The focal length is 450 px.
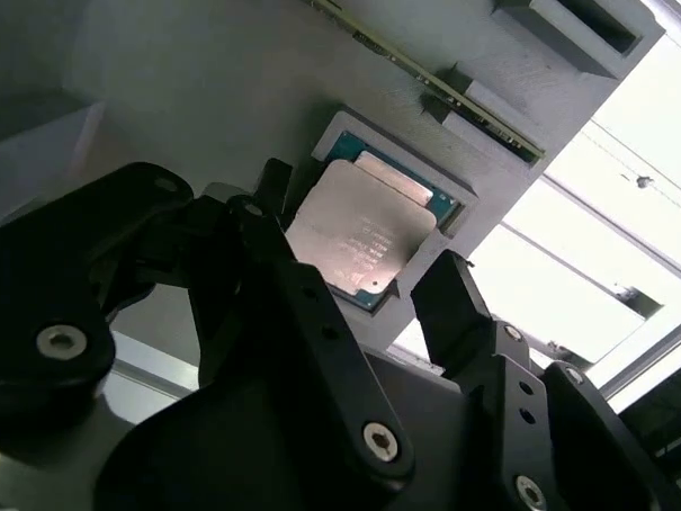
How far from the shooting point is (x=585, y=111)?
0.149 meters

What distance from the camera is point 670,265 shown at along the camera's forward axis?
18.8 centimetres

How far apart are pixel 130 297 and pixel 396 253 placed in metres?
0.092

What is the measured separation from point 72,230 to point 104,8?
9.4 cm

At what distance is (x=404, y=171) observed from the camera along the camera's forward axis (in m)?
0.147

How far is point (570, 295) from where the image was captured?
0.194 metres

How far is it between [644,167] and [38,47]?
0.215 meters

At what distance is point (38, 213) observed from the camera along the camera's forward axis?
0.078m

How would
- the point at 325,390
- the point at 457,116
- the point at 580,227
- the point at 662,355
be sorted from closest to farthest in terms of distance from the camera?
the point at 325,390
the point at 457,116
the point at 580,227
the point at 662,355

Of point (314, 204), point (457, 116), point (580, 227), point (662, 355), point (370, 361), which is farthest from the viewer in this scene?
point (662, 355)

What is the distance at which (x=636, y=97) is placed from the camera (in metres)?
0.155

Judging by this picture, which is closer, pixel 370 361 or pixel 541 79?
pixel 370 361

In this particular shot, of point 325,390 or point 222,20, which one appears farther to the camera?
point 222,20

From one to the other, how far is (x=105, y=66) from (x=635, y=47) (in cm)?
15.7

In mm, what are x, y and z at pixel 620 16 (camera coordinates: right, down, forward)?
(74, -63, 116)

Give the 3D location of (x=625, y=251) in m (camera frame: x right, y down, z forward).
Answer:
(0.118, -0.002, 0.185)

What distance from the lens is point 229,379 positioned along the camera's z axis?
0.073m

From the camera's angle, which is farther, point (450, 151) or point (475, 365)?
point (450, 151)

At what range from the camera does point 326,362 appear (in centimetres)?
7.0

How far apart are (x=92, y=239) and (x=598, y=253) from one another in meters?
0.185

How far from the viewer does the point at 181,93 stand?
145 mm

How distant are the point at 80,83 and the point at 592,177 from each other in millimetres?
185

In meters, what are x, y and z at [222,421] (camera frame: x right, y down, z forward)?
(-0.017, 0.024, 0.064)
